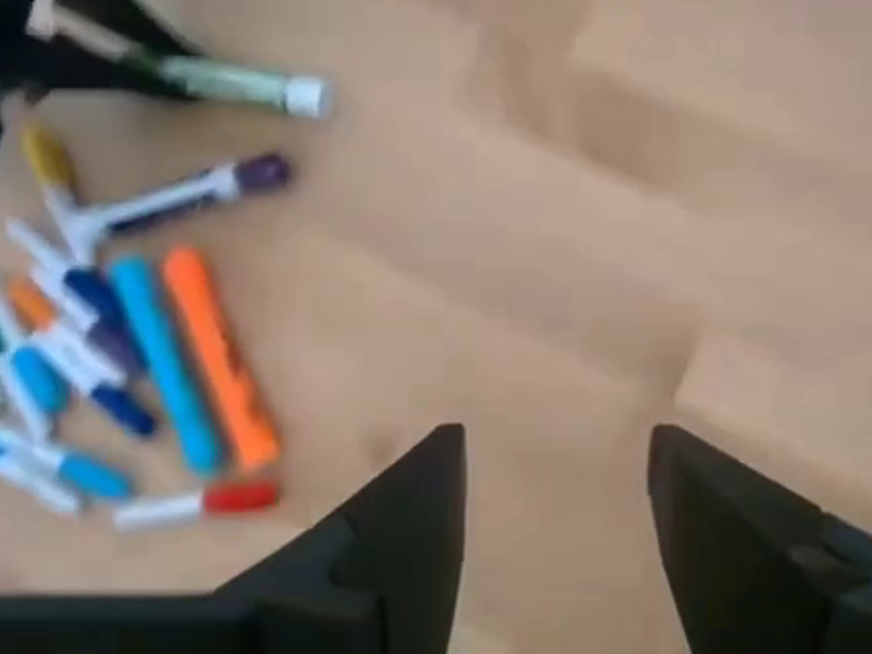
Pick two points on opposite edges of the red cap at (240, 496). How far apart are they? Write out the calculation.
Physical size: about 3.7 cm
Edge pixels: (203, 500), (277, 494)
Size in the image = sqrt((277 - 203)^2 + (500 - 494)^2) = 74 px
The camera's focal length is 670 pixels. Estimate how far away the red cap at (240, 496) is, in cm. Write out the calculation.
Depth = focal length * physical size / size in the image = 670 * 3.7 / 74 = 33.5 cm
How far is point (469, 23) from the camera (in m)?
0.355
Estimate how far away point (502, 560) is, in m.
0.327
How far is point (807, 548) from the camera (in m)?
0.068
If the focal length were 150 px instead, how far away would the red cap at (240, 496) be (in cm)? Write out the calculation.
Depth = focal length * physical size / size in the image = 150 * 3.7 / 74 = 7.5 cm
